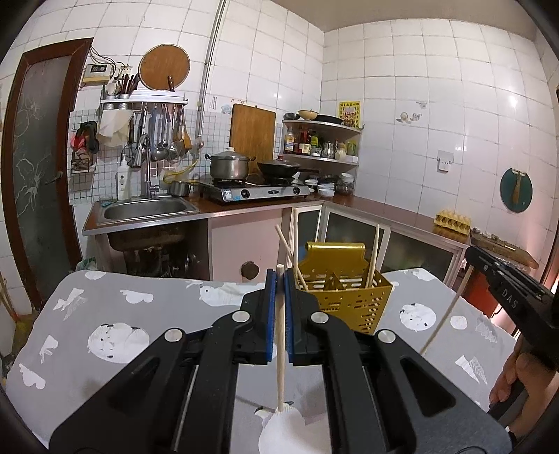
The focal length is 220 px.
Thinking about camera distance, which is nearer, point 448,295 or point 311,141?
point 448,295

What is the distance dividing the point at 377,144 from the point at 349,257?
178.6 cm

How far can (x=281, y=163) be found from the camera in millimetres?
1491

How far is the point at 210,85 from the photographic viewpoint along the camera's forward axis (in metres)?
1.305

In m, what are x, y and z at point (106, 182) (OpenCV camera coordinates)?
(-1.108, -0.254, 1.036)

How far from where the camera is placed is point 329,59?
1.895m

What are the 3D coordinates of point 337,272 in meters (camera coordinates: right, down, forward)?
(0.100, 0.086, 0.358)

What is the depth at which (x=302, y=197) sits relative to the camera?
1.574m

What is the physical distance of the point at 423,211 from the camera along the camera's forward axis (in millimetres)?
1536

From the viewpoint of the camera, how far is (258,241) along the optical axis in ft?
4.454

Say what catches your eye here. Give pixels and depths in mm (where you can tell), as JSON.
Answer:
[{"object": "gas stove", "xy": [257, 191], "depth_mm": 1260}, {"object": "pot", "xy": [229, 166], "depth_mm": 1223}, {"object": "steel sink", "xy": [147, 209], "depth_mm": 966}, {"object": "cloth-covered table", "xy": [140, 314], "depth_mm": 317}, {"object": "upright chopstick", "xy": [280, 335]}]

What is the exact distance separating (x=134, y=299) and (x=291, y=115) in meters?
1.903

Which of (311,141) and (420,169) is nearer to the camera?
(420,169)

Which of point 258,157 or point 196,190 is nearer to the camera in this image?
point 196,190

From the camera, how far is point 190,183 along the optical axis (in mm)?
1347

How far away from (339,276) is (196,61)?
1649 mm

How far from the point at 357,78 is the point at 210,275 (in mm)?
2197

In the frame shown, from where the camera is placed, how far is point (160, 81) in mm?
1043
